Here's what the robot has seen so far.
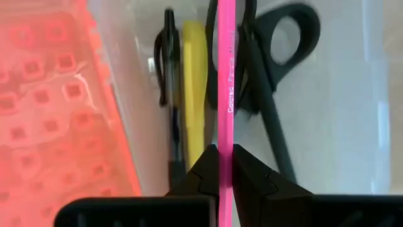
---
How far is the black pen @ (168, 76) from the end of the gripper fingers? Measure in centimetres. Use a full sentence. The black pen @ (168, 76) sits 5 cm from the gripper's fingertips.
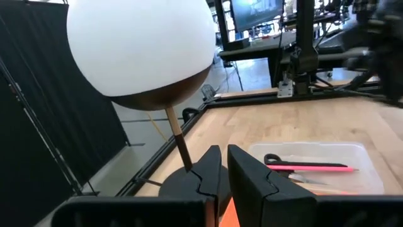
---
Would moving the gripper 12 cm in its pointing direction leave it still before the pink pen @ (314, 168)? yes
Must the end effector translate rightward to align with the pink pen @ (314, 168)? yes
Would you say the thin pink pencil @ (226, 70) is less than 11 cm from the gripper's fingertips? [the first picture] yes
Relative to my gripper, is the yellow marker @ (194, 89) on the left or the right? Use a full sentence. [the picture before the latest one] To line up with the yellow marker @ (194, 89), the gripper must shift left.
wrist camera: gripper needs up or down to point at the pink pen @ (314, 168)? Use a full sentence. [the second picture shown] For the jaws to point directly at the pink pen @ (314, 168), the camera frame direction is down.
